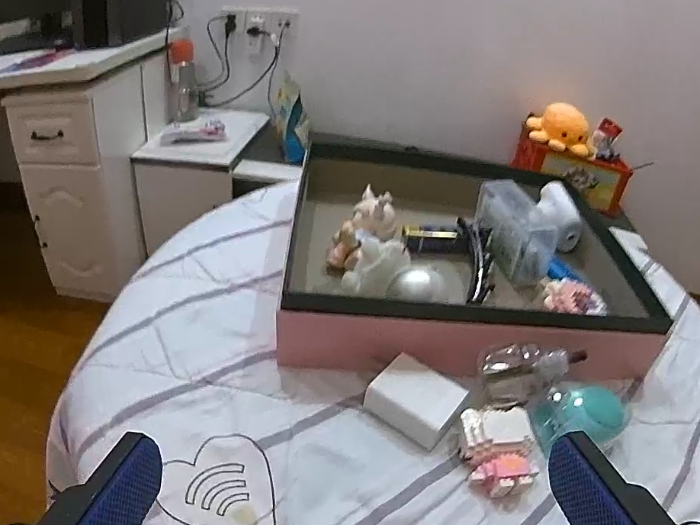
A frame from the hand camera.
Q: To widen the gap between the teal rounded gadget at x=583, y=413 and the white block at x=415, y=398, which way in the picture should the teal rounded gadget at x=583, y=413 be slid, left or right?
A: right
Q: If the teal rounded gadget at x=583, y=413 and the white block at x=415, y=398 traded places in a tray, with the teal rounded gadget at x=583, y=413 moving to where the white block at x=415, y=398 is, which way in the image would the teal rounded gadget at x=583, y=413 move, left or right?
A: left
